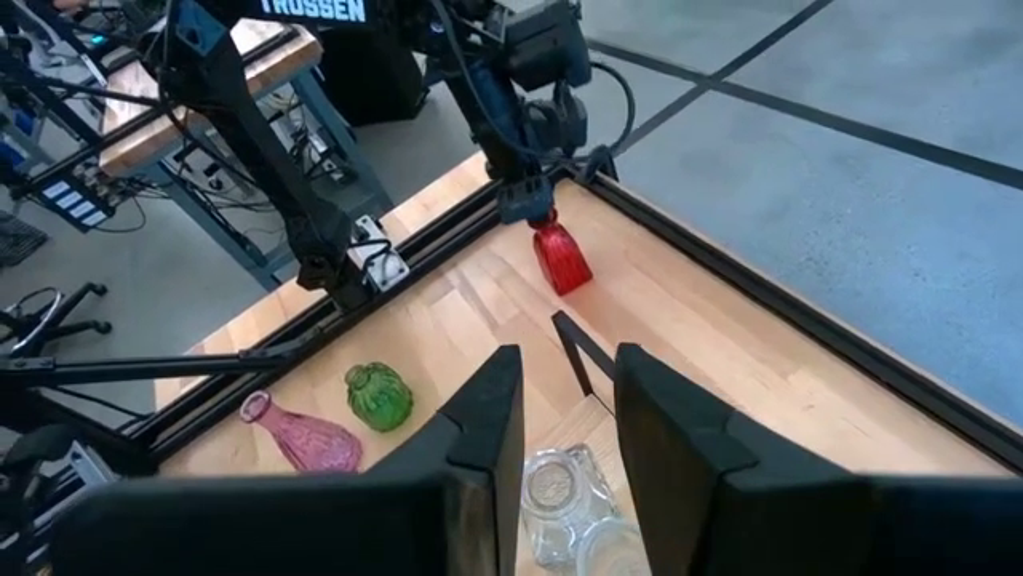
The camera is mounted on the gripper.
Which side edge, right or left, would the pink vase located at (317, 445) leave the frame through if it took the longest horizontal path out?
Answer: Right.
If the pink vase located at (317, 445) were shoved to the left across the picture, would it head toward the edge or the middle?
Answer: The edge.
